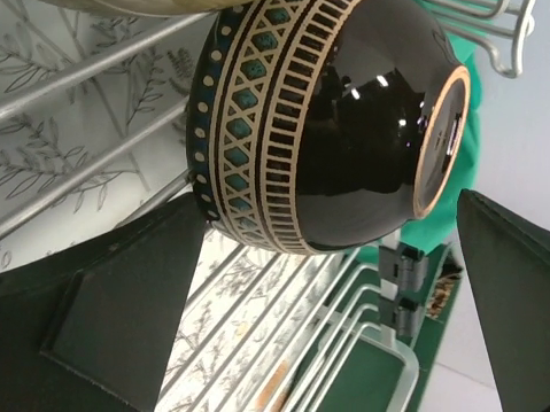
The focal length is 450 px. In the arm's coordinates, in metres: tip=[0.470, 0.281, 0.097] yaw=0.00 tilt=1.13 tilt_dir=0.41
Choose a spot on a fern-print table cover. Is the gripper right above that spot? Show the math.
Fern-print table cover: at (23, 39)
Where the gripper would land: (329, 199)
Error right in the picture ≈ -0.038 m
Error up in the picture ≈ 0.054 m
Picture right, in the arm's axes = (cos(yaw), sin(yaw)) = (cos(0.00), sin(0.00)) = (1.000, 0.000)
Picture up, in the arm's axes = (-sin(yaw), cos(yaw)) = (0.000, 1.000)
Move = error right * picture right + error up * picture up = -0.038 * (1.000, 0.000) + 0.054 * (0.000, 1.000) = (-0.038, 0.054) m
Target = tip + move = (0.470, 0.281) + (-0.038, 0.054) = (0.432, 0.335) m
Distance to move = sqrt((-0.038)^2 + 0.054^2) = 0.066 m
Lined up (within 0.02 m)? 0.066 >= 0.02, so no
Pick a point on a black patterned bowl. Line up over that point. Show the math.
Black patterned bowl: at (328, 107)
Where the gripper would land: (329, 199)
Error right in the picture ≈ -0.014 m
Error up in the picture ≈ 0.041 m
Picture right, in the arm's axes = (cos(yaw), sin(yaw)) = (cos(0.00), sin(0.00)) = (1.000, 0.000)
Picture up, in the arm's axes = (-sin(yaw), cos(yaw)) = (0.000, 1.000)
Move = error right * picture right + error up * picture up = -0.014 * (1.000, 0.000) + 0.041 * (0.000, 1.000) = (-0.014, 0.041) m
Target = tip + move = (0.470, 0.281) + (-0.014, 0.041) = (0.456, 0.322) m
Distance to move = sqrt((-0.014)^2 + 0.041^2) = 0.043 m
Lined up to begin with (within 0.02 m)? 0.043 >= 0.02, so no
